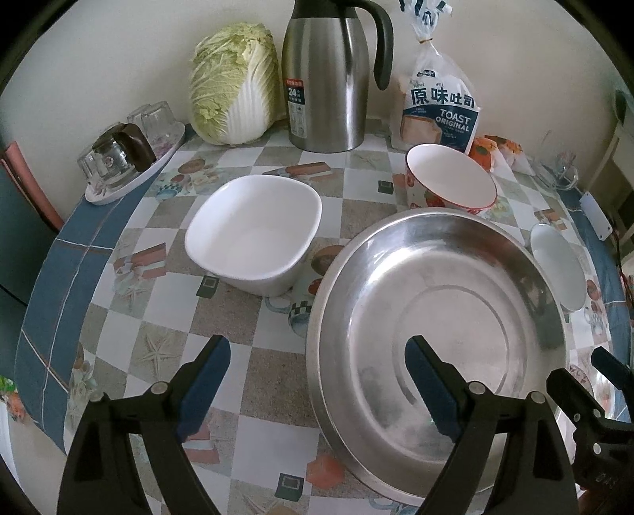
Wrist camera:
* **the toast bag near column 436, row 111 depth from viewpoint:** 0.256 m
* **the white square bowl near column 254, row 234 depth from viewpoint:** 0.261 m
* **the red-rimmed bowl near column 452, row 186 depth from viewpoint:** 0.263 m
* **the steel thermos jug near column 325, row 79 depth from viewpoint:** 0.245 m
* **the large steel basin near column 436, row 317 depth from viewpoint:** 0.176 m
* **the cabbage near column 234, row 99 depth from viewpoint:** 0.265 m
